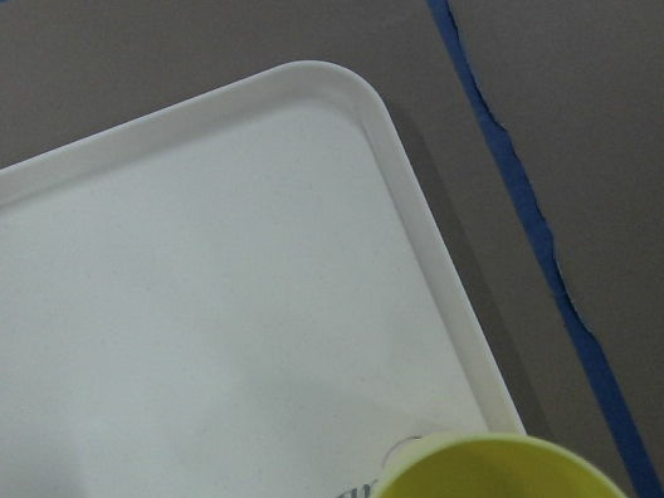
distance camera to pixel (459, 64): 10 in
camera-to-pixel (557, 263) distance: 9 in
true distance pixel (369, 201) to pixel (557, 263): 3 in
